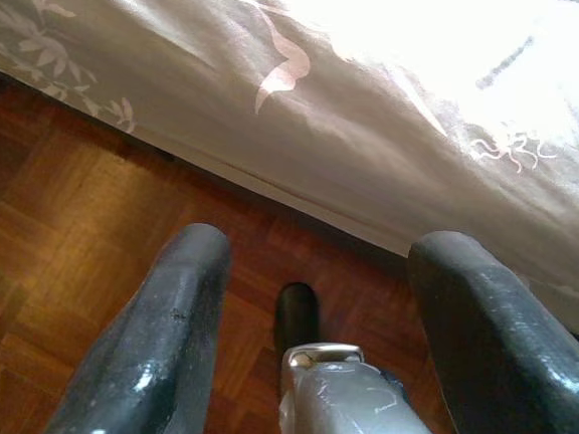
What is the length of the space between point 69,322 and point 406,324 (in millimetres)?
556

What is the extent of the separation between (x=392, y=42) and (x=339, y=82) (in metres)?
0.045

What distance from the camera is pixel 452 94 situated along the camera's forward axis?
26.7 centimetres

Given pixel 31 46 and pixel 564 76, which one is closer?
pixel 564 76

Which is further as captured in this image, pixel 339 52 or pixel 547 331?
pixel 339 52

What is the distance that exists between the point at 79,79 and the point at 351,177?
261 mm

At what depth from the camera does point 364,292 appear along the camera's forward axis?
2.184ft

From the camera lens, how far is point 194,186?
26.56 inches

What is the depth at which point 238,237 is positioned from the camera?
2.195 ft

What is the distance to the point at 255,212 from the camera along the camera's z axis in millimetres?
673

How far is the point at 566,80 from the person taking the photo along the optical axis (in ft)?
0.879

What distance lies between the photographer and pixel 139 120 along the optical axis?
38.5cm

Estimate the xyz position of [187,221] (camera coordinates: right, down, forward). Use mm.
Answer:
(-169, 8, 669)

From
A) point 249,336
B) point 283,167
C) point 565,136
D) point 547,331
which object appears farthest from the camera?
point 249,336

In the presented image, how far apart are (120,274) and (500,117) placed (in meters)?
0.599

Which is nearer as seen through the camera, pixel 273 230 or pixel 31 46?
pixel 31 46

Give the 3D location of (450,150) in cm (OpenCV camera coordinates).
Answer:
(10.9, -4.5, 26.8)

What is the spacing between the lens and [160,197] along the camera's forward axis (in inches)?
26.48

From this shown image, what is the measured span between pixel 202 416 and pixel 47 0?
0.340m

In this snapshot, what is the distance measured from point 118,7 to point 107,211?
45.0 cm

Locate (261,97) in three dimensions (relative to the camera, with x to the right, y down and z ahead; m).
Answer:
(-0.019, -0.084, 0.284)

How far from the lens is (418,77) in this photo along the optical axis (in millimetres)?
267

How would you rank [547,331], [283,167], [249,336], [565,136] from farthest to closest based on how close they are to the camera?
[249,336] > [283,167] > [565,136] > [547,331]
